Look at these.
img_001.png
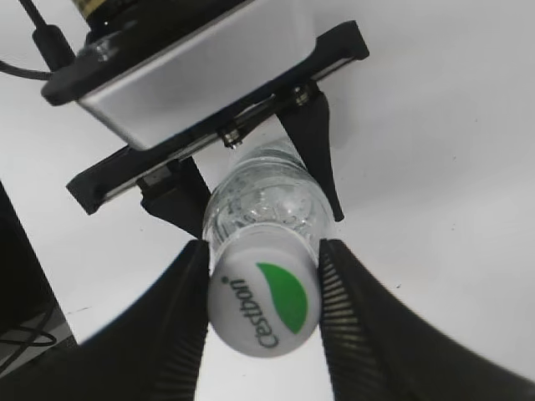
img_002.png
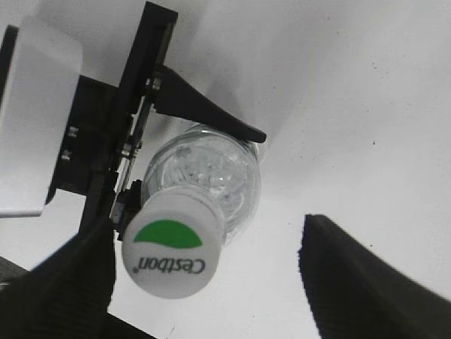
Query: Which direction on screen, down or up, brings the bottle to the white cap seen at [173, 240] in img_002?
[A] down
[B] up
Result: A
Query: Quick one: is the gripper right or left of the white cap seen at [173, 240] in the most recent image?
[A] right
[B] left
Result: A
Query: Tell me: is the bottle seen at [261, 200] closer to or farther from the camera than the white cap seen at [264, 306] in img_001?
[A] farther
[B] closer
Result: A
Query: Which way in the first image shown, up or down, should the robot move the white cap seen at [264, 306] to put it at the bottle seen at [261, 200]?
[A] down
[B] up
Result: B
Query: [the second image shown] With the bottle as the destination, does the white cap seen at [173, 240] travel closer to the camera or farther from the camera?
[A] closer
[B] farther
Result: B
